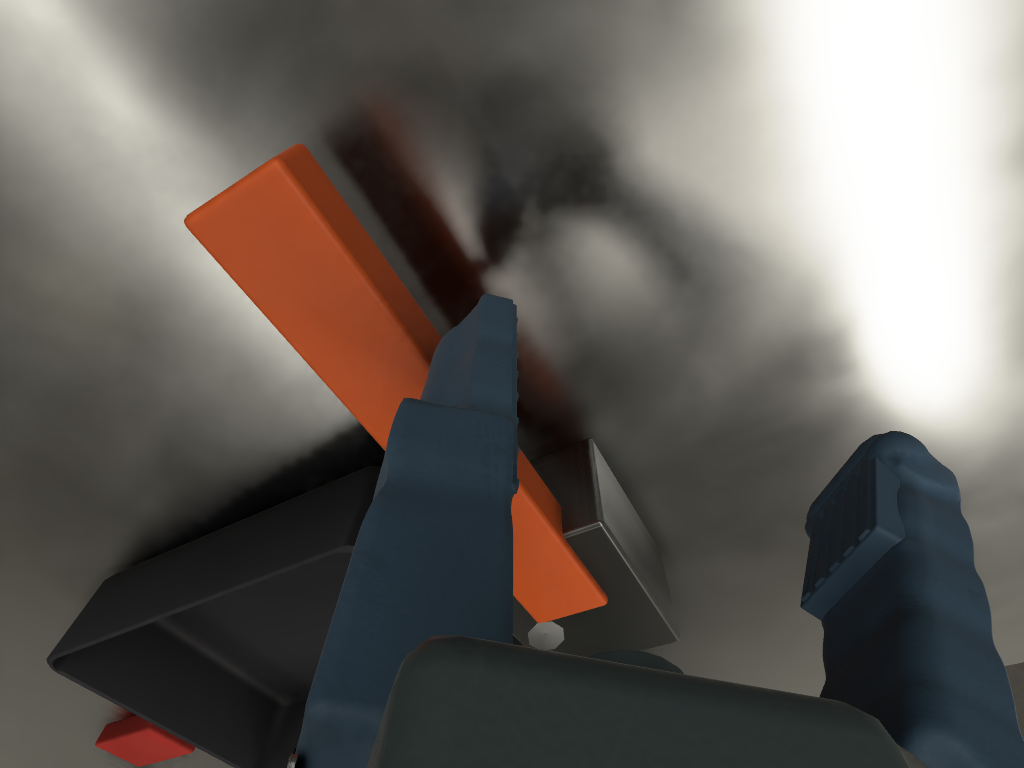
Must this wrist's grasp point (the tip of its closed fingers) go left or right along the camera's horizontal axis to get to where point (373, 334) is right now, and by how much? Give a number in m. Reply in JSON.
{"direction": "left", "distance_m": 0.033}

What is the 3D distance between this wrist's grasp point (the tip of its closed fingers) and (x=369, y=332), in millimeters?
36

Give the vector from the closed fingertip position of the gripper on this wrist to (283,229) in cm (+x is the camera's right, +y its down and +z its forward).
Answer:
(-5.0, -2.7, -2.4)

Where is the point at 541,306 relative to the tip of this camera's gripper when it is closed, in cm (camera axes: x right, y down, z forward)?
(1.2, -1.8, 3.8)

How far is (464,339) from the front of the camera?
127 mm

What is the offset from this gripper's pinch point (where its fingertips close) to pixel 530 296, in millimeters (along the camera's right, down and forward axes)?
(8, -21, 36)

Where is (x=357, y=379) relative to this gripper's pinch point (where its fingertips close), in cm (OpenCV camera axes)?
(-4.0, 0.7, -0.1)

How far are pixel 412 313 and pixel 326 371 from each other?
28 mm

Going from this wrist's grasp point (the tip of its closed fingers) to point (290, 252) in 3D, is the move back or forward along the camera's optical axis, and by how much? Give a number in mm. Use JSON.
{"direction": "back", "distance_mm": 21}

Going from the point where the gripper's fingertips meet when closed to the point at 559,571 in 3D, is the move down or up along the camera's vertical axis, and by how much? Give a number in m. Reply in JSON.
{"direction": "down", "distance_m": 0.074}

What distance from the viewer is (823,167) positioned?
16.1 cm

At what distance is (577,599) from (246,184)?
16.9cm

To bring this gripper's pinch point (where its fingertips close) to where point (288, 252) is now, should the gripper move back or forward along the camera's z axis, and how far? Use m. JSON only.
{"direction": "back", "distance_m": 0.021}

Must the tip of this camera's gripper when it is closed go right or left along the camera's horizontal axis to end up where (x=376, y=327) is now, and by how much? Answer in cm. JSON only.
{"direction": "left", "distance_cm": 3.2}

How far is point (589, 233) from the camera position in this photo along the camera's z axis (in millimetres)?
174

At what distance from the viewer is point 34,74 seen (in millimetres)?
153

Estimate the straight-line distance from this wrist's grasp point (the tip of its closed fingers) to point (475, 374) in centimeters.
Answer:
4.4

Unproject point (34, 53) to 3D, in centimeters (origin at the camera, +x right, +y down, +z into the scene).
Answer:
(-13.0, -9.0, 15.0)

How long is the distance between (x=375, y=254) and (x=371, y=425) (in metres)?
0.048

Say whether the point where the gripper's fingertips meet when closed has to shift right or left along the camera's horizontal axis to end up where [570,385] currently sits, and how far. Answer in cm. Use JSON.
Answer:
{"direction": "right", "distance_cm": 2.4}
